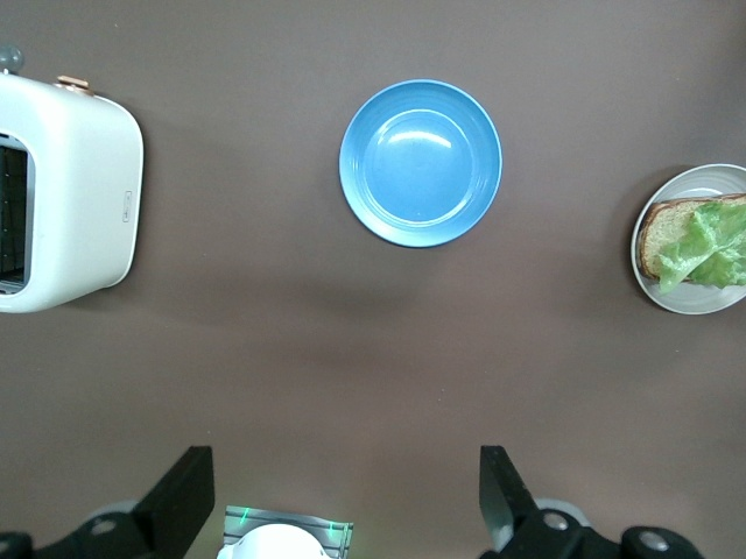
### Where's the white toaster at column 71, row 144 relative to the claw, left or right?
The answer is left.

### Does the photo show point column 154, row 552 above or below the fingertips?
Point column 154, row 552 appears below the fingertips in the photo.

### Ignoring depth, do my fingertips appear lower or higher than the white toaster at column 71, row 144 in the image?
The fingertips are lower in the image.

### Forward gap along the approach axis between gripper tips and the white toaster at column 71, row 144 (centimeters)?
27.2cm.

